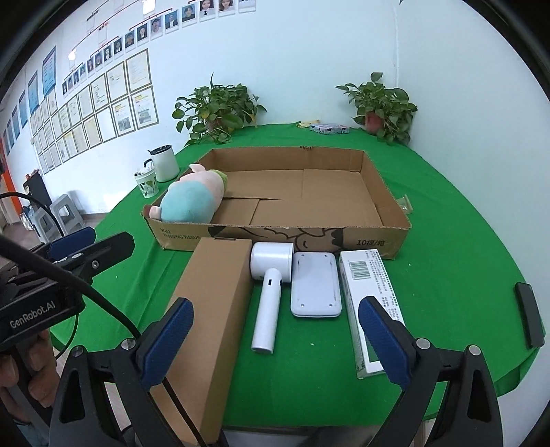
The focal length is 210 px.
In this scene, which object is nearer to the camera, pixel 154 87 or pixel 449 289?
pixel 449 289

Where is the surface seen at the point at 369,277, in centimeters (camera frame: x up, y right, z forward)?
(-6.2, 13.2, 28.6)

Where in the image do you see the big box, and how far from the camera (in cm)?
(375, 241), 33.5 cm

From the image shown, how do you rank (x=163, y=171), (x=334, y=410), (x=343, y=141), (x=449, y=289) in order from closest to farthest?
(x=334, y=410), (x=449, y=289), (x=163, y=171), (x=343, y=141)

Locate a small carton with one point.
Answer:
[362,286]

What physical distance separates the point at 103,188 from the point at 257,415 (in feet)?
9.89

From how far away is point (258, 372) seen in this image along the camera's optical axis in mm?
230

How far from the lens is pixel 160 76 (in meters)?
1.20

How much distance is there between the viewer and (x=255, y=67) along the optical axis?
1.16 m

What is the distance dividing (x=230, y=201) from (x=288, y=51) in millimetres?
1269

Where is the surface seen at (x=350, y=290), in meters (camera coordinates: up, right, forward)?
(-0.076, 0.099, 0.272)

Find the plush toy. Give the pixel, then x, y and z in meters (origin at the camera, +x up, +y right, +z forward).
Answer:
(191, 201), at (0.066, -0.173, 0.401)

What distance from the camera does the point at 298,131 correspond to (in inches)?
47.99

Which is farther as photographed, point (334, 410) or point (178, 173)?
point (178, 173)

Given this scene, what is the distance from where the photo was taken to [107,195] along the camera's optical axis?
6.891 feet

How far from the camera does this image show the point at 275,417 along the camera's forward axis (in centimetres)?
18.2

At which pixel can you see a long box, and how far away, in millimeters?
[210, 303], 248 millimeters

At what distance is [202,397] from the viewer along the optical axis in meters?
0.16

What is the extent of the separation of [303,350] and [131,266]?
15.28 inches

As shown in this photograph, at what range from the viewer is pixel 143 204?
1.983 feet

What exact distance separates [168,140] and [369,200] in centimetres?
178.2

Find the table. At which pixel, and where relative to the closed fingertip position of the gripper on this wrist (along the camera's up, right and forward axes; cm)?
(447,213), offset (10.0, 50.5, 36.0)
